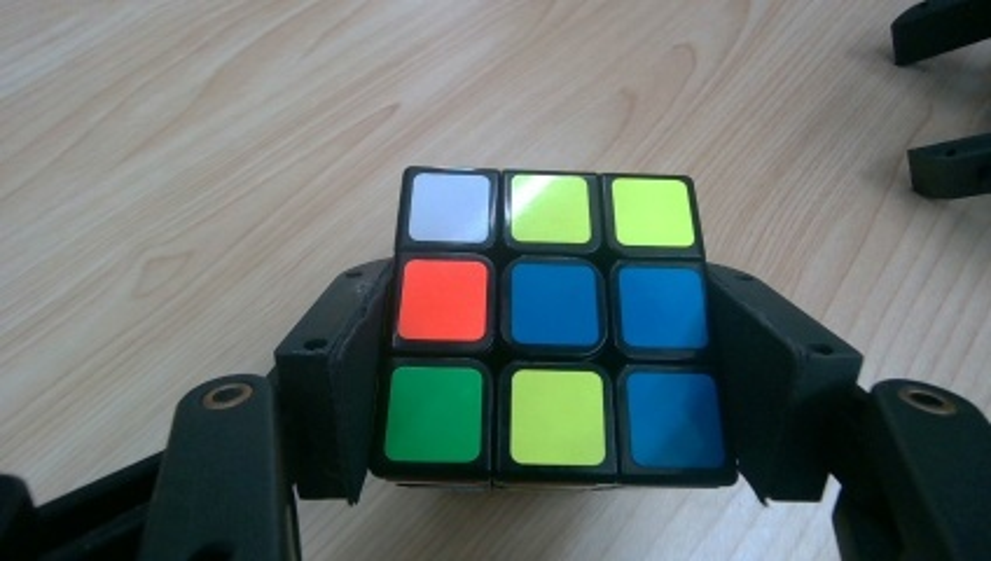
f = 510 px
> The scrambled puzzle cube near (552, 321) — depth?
About 90 millimetres.
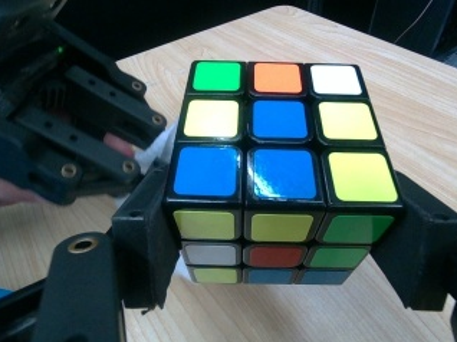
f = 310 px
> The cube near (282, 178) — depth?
About 66 millimetres.
